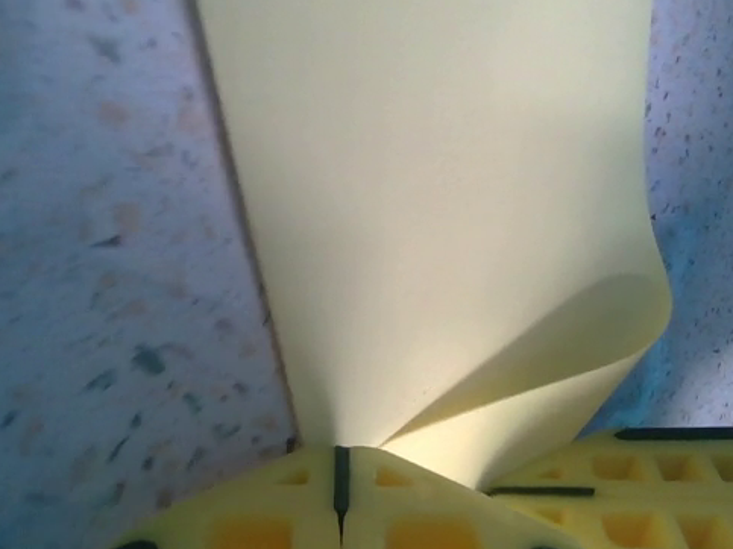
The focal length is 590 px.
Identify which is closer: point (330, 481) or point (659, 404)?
point (330, 481)

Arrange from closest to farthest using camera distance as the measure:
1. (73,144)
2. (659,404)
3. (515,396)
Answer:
(73,144)
(515,396)
(659,404)

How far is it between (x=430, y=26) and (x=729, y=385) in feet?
0.656

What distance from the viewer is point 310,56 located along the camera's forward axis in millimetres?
73

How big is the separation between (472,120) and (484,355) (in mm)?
46

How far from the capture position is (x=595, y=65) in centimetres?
11.1

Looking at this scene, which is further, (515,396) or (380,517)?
(515,396)

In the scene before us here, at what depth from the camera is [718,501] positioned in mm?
117

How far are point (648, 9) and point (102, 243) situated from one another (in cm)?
11.2

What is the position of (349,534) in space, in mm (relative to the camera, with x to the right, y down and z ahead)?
(-2, 29, 66)

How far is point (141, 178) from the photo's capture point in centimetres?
6.5

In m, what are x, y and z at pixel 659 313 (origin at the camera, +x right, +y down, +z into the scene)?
(0.074, 0.010, 0.154)

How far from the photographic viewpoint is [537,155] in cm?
10.8

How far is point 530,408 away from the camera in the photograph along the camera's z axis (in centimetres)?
12.6

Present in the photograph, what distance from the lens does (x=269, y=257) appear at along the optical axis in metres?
0.079

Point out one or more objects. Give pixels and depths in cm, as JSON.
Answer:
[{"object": "sheet", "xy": [427, 172], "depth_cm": 9.2}]

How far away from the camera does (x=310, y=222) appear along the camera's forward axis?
81 mm
